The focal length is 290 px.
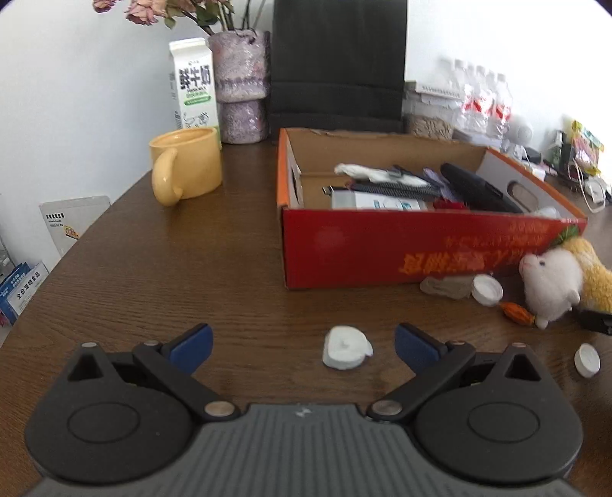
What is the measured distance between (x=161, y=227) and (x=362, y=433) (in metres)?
0.308

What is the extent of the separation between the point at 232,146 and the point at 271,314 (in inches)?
17.60

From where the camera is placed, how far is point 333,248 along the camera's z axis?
0.192 m

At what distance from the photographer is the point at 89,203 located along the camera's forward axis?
749 millimetres

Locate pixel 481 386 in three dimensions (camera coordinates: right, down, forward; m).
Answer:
(0.048, 0.035, 0.060)

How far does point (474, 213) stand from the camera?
0.583ft

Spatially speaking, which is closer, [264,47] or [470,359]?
[470,359]

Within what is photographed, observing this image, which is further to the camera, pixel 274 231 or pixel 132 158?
pixel 132 158

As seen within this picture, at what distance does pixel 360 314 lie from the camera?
20.0cm

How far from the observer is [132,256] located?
0.831 feet

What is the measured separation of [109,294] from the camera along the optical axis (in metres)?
0.209

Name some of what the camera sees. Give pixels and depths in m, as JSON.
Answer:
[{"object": "wad", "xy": [346, 347], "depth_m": 0.167}]

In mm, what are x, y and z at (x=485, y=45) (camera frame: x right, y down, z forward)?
(442, -512, 444)

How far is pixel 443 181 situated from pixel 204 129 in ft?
1.107

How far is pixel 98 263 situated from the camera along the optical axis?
0.244 m

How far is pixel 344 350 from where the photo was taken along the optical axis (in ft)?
0.541

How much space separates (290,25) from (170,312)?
1.689 ft

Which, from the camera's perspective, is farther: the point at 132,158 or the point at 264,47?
the point at 132,158
